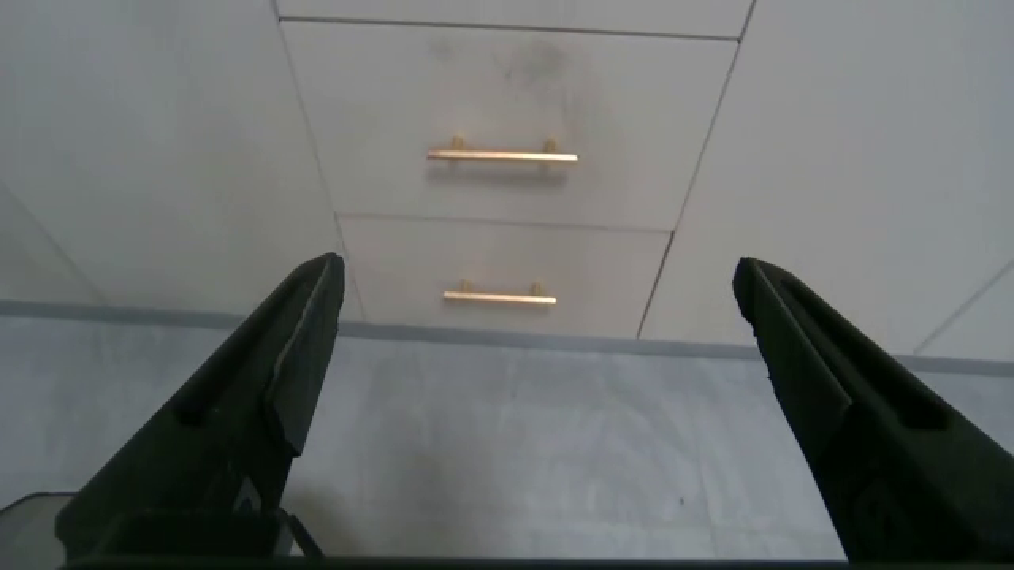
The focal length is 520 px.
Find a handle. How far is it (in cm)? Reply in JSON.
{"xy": [455, 152], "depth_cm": 52.6}
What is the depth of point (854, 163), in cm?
53.0
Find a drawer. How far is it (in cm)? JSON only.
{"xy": [406, 86], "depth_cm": 48.2}
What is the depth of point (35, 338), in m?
0.793
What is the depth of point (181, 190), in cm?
59.7
